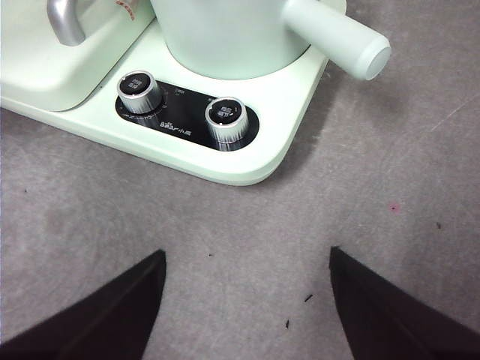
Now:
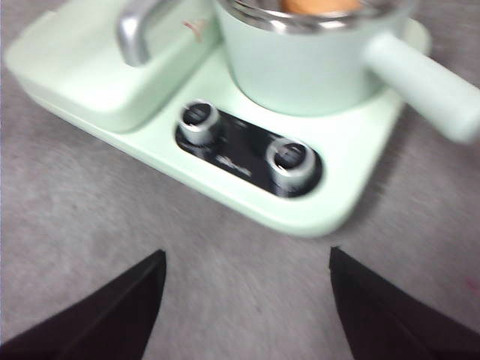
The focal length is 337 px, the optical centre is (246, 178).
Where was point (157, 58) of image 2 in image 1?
[92, 36]
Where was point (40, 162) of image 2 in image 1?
out of view
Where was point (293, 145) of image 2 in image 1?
[227, 102]
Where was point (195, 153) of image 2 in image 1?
[137, 122]
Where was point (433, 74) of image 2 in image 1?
[335, 22]
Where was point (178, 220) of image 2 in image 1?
[131, 190]
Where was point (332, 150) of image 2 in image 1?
[264, 105]
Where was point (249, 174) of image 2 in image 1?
[190, 134]
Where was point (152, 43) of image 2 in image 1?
[85, 21]
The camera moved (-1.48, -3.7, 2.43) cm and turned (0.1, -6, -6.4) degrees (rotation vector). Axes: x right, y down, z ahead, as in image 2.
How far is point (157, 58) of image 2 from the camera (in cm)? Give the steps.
Match in image 1: (92, 36)
Lens distortion: small
With the camera's turn undone = (92, 36) rotated by (-0.1, 6, 6.4) degrees = (149, 28)
Parallax in y = 28 - 58 = -30 px
Pixels from centre = 28 - 178 = -150 px
Depth = (focal length · move down - pixels from centre · move ahead) / parallax = (337 · (-3.7) - (-150) · 2.43) / (-30) = (-1246.9 - (-364.5)) / (-30) = -882.4 / (-30) = 29.4 cm
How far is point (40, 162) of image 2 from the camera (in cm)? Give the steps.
Match in image 1: out of view, so can't triangulate
Estimated depth ≈ 36.9 cm
